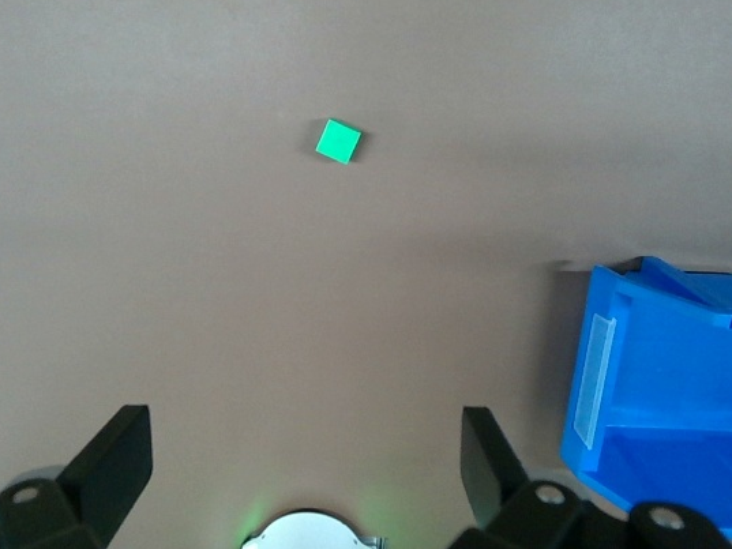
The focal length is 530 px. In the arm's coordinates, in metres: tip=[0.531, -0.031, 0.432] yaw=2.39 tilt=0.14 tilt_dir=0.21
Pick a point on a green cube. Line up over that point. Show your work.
Green cube: at (338, 140)
Spot straight below the gripper: (361, 219)
Gap right in the picture ≈ -0.021 m
Gap up in the picture ≈ 0.087 m
Picture right, in the arm's axes = (cos(yaw), sin(yaw)) = (cos(2.39), sin(2.39)) = (-0.731, 0.683)
Picture up, in the arm's axes = (-sin(yaw), cos(yaw)) = (-0.683, -0.731)
Move = gap right * picture right + gap up * picture up = -0.021 * (-0.731, 0.683) + 0.087 * (-0.683, -0.731) = (-0.044, -0.078) m
Goal = tip + move = (0.531, -0.031) + (-0.044, -0.078) = (0.487, -0.109) m
Distance to move = sqrt((-0.044)^2 + (-0.078)^2) = 0.090 m
Lined up already (within 0.02 m)? 0.090 >= 0.02, so no
